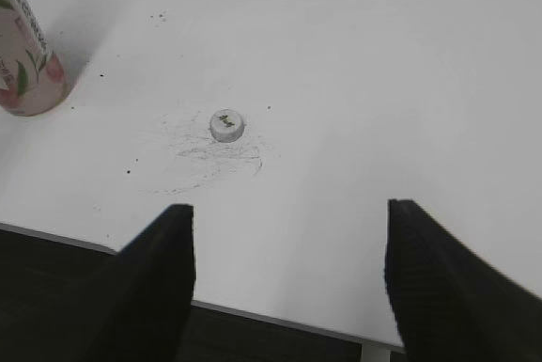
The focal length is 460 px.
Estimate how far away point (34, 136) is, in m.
0.410
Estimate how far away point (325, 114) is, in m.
0.443
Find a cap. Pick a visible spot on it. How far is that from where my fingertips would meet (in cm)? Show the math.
Where the fingertips would meet: pixel (293, 238), depth ~ 12.1 cm
Cap: pixel (226, 124), depth ~ 41.6 cm
Forward = object depth - fingertip depth = 41.6 - 12.1 = 29.5 cm
Right of the fingertips ~ -6.3 cm
Down from the fingertips ~ -4.1 cm
Straight-line distance = sqrt(forward**2 + right**2 + down**2) = sqrt(29.5**2 + (-6.3)**2 + (-4.1)**2) = 30.4 cm
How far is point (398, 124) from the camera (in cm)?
43.9
